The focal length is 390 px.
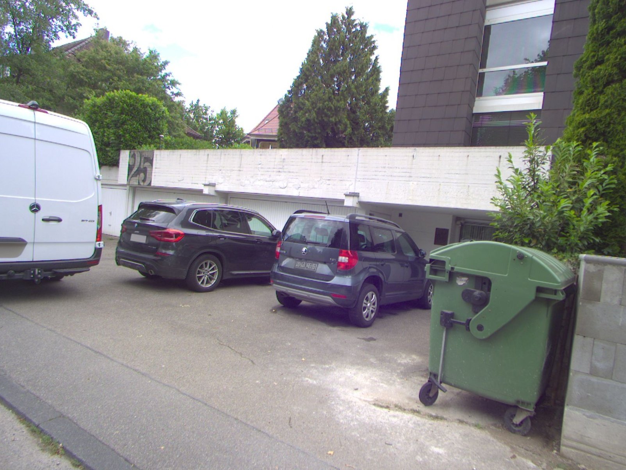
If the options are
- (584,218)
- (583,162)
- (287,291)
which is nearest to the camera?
(584,218)

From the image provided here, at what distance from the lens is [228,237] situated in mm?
7825

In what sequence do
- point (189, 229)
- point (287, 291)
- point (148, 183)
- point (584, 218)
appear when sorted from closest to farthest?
point (584, 218) → point (287, 291) → point (189, 229) → point (148, 183)

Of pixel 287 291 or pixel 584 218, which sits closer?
pixel 584 218

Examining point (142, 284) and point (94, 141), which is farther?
point (142, 284)

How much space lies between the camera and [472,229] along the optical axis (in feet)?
36.2

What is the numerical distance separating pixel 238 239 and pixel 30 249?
3.38 metres

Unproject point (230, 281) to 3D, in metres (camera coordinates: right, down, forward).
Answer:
(-1.87, 1.03, 8.94)

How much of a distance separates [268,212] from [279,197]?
0.74m

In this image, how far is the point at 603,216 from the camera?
3.68 m

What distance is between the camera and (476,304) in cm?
297

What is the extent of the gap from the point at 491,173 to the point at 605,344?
613cm

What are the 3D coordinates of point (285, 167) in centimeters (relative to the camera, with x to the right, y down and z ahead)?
(-80, -187, 1130)

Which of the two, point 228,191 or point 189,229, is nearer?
point 189,229

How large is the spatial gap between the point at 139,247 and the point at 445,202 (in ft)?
20.7

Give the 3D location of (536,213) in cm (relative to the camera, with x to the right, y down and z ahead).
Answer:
(266, -25, 442)

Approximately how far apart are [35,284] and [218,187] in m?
6.77

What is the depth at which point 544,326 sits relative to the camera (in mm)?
2758

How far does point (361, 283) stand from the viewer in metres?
5.67

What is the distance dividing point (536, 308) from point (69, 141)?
6365 millimetres

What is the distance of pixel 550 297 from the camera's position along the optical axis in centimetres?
269

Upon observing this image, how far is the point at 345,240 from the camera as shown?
5662 mm

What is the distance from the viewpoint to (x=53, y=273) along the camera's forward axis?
5734 millimetres
